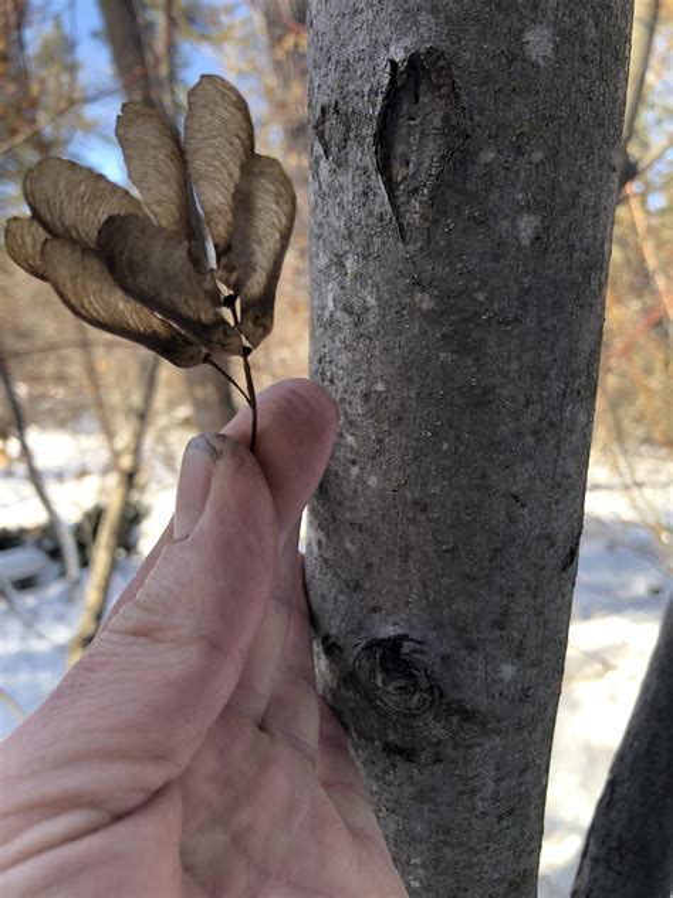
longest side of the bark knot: 1.8 cm.
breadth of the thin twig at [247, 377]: 0.1 cm.
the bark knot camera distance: 17.3 cm.
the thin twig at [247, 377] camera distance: 16.0 cm.
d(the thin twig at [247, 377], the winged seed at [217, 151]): 4.1 cm.
